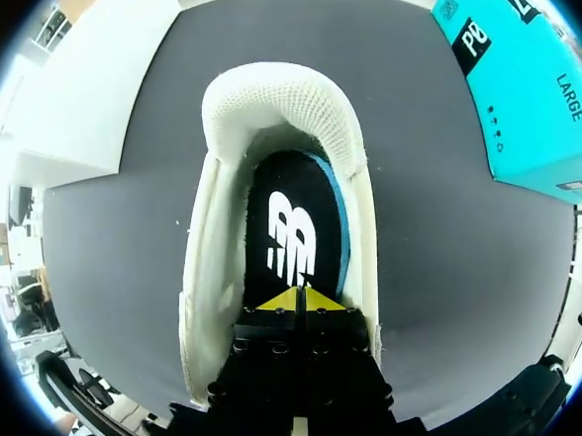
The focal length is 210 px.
[request] How far does the point at <270, 61> lie from the point of view of this shot?
[reply] About 16.3 cm.
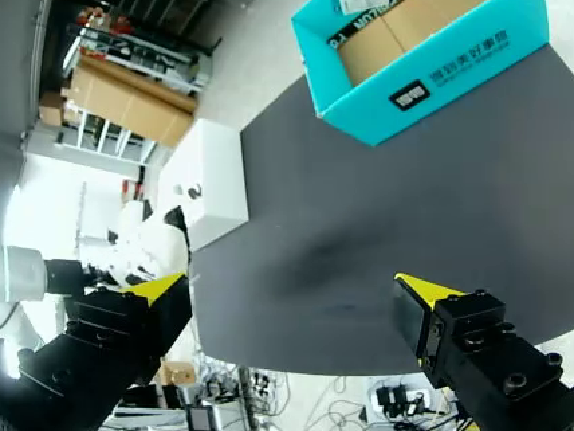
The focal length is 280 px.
[request] How far does the point at <455, 117> lie from the point of view of this shot?
[reply] About 38.2 cm.
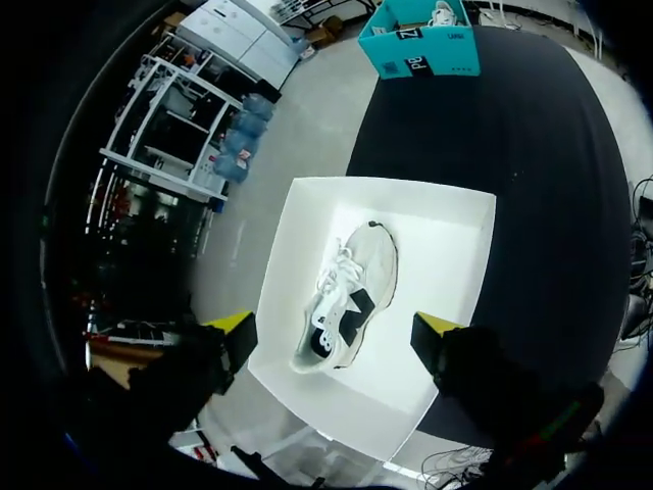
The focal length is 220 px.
[request] How far does the point at <223, 409> lie from the point of view of this shot?
[reply] About 182.5 cm.
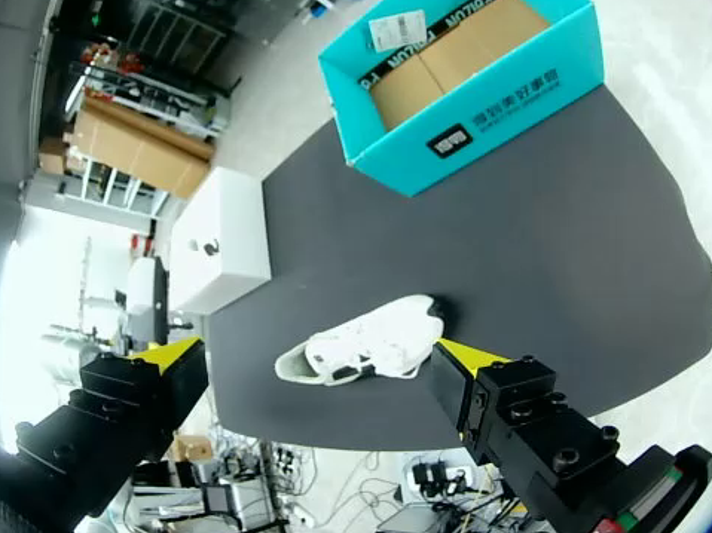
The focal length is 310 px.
[request] How far does the point at <523, 223> lie from the point of view of this shot?
[reply] About 39.1 cm.
